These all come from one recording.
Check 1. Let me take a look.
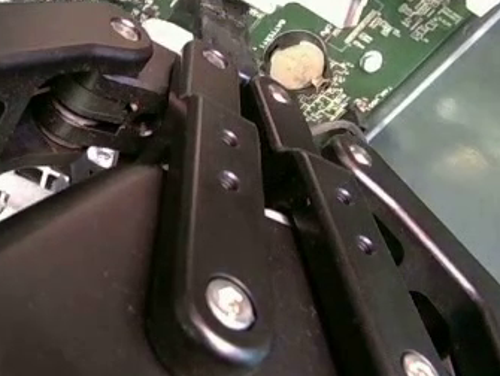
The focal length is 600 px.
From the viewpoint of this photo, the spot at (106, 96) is 113 millimeters away.
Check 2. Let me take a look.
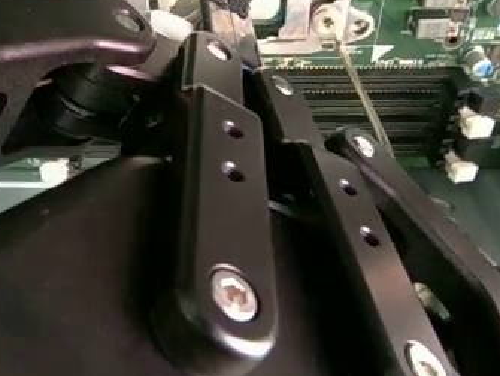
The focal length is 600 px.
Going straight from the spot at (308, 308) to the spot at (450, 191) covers 169 millimeters.
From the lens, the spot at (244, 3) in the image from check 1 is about 166 millimeters away.
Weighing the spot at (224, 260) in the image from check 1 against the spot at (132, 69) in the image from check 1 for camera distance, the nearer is the spot at (224, 260) in the image from check 1.
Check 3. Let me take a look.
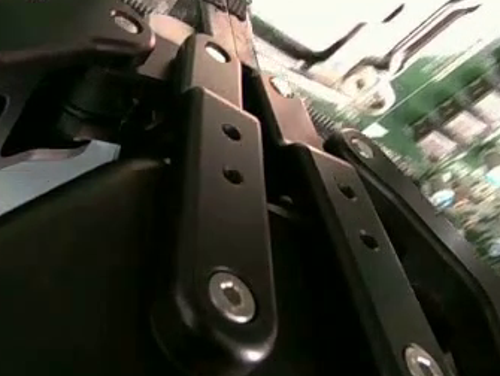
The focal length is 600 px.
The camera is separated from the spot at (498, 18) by 165 millimeters.
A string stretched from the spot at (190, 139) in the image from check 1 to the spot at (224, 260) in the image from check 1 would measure 25 millimeters.
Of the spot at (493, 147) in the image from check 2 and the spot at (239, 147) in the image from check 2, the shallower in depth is the spot at (239, 147) in the image from check 2.
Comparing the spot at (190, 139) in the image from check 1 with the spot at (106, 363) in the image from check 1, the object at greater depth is the spot at (190, 139) in the image from check 1.
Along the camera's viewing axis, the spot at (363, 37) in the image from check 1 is 214 millimeters out.
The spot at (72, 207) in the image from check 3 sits 77 millimeters from the camera.
